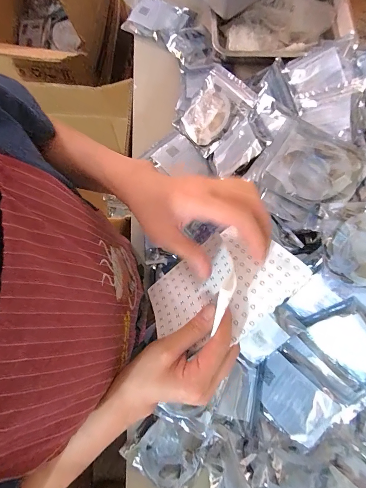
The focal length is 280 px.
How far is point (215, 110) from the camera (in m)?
0.56
